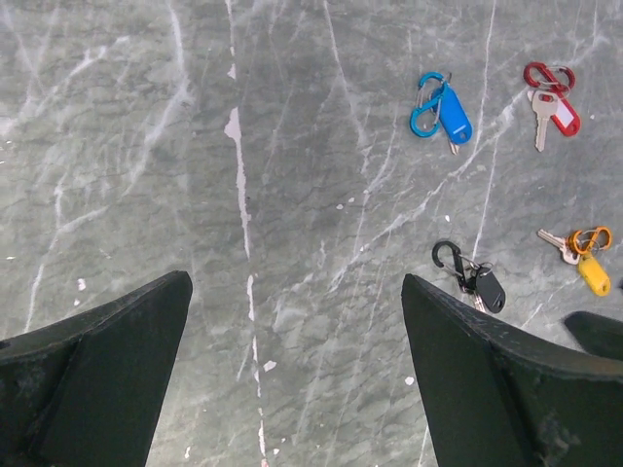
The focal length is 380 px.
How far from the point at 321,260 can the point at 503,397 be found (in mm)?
198

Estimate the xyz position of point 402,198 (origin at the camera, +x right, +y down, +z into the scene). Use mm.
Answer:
(71, -29, 294)

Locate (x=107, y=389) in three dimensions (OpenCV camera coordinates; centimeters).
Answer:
(-5.2, 3.9, 9.7)

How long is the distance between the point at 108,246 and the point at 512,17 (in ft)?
1.218

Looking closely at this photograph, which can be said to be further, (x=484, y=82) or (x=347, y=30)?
(x=484, y=82)

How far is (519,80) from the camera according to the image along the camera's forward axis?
12.99 inches

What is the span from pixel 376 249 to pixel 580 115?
0.247m

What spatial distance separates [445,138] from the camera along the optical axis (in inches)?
12.04

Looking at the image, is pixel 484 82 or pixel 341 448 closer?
pixel 341 448

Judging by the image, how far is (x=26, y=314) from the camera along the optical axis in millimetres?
218

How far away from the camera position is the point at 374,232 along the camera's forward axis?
0.286 metres

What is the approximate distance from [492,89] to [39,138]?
33.5 centimetres

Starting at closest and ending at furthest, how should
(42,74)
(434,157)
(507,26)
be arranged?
(42,74) → (434,157) → (507,26)

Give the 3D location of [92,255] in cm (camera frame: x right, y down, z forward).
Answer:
(-13.2, 1.2, 22.9)

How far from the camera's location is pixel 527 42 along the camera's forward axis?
333mm

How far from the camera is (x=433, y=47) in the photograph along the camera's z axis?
0.995 ft

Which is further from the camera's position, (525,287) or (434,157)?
(525,287)

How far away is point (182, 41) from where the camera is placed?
0.245 meters

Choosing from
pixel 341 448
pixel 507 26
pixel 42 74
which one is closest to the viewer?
pixel 42 74

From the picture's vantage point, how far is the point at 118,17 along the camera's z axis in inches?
9.21

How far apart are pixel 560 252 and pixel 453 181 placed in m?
0.131

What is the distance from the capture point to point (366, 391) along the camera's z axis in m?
0.283

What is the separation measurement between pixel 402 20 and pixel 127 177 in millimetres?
235
